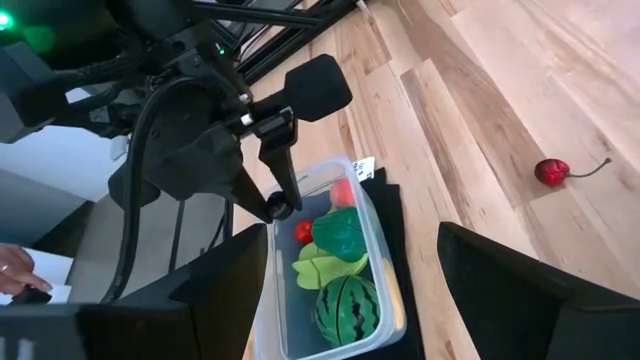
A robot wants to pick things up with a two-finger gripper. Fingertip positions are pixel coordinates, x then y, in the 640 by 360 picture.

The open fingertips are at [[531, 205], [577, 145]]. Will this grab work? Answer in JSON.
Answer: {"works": true}

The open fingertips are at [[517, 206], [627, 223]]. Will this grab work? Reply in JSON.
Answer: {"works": false, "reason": "misses"}

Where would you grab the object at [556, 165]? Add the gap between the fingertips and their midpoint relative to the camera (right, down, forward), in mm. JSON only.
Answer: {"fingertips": [[533, 151], [574, 200]], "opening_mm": 54, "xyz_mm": [187, -6, 268]}

